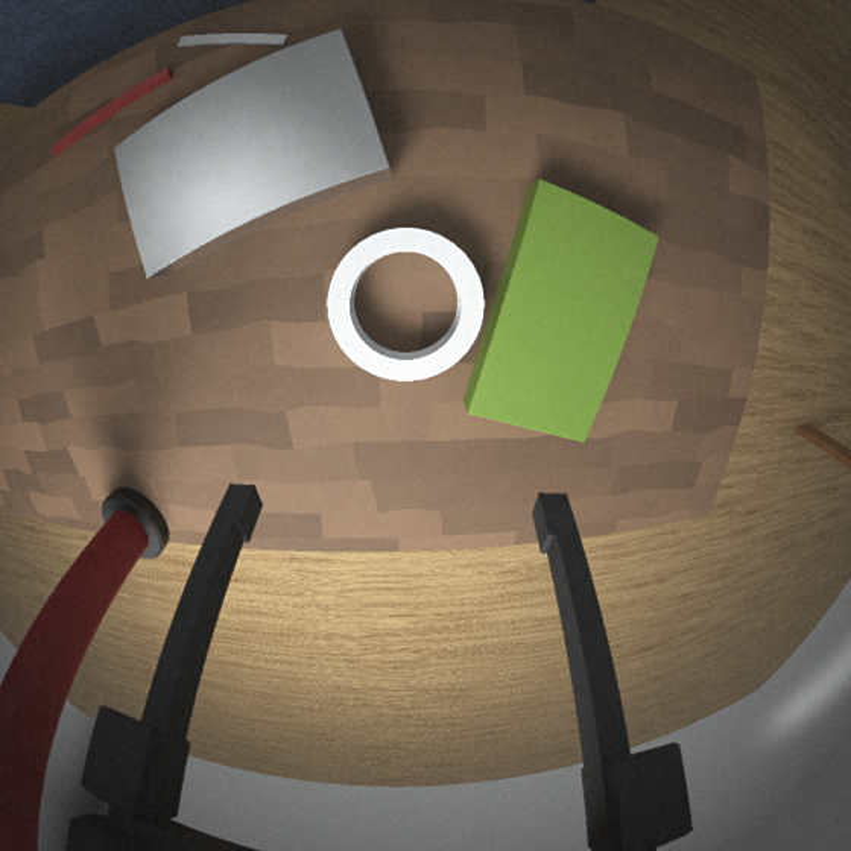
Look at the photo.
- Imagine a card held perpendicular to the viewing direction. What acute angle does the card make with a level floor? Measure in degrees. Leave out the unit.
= 24
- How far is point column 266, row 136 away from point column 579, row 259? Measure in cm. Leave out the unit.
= 22.6
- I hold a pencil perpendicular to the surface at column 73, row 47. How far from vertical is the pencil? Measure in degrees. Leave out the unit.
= 90
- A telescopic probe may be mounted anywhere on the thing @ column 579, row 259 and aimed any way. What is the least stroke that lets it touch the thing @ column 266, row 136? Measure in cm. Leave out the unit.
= 9.5
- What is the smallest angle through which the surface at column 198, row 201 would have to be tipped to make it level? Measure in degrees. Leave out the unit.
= 0
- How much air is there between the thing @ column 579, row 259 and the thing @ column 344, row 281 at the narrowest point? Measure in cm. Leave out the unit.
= 0.9
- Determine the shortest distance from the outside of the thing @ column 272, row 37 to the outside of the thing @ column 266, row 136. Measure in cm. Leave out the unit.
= 2.7
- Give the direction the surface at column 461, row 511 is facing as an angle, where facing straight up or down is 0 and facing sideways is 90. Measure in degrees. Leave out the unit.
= 0
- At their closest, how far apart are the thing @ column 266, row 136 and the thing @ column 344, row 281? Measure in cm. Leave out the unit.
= 3.9
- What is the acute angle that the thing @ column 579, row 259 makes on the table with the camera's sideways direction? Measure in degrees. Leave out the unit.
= 75
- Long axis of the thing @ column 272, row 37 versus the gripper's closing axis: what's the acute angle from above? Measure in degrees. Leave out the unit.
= 18
